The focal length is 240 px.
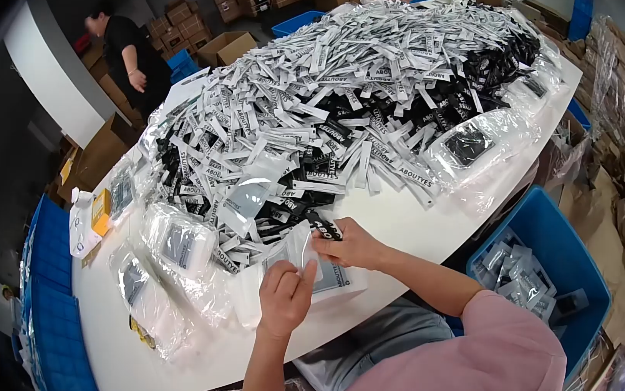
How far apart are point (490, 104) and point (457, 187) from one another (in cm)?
28.9

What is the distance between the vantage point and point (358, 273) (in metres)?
0.452

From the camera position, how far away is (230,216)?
51.9 cm

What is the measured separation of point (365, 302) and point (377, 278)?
0.204 ft

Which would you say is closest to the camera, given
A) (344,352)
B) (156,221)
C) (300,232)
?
(300,232)

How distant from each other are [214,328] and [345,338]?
32.9 cm

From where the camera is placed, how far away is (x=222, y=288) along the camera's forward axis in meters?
0.463

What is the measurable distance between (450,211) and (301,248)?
336mm

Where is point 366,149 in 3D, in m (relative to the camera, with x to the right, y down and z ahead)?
(0.132, -0.114, 0.568)

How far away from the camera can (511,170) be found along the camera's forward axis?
41.2 cm

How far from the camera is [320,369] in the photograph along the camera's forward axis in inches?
18.56

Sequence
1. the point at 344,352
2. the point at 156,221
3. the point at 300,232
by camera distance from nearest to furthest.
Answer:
the point at 300,232 < the point at 344,352 < the point at 156,221

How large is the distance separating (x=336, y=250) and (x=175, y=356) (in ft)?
1.707

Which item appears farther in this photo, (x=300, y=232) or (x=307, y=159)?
(x=307, y=159)

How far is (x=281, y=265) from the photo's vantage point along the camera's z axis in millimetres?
315

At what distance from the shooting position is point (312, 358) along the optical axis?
0.514 metres

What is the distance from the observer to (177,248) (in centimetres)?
47.6

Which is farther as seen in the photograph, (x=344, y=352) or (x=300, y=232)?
(x=344, y=352)

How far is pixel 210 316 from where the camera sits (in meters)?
0.431

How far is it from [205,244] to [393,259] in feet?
1.265

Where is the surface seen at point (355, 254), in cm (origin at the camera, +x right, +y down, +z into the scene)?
(5.7, 8.0, 30.8)

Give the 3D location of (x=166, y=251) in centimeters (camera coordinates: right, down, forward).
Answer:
(-35.9, 13.9, 48.7)
